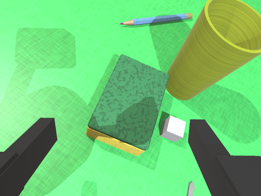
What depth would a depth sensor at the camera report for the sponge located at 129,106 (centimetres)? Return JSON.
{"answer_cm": 20.1}
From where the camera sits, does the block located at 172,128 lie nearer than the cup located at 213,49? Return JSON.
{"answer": false}
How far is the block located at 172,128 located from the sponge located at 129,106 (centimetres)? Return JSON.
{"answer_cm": 5.5}
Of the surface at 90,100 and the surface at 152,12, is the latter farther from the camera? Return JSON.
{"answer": true}
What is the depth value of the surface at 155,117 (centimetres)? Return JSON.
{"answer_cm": 20.3}
